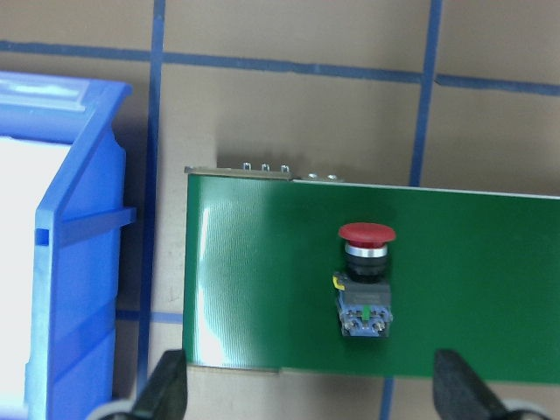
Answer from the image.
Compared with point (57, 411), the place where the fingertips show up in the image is higher.
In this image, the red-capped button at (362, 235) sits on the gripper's right.
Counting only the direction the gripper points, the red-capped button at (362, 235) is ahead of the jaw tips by 133 millimeters.
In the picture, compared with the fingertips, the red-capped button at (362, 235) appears higher.
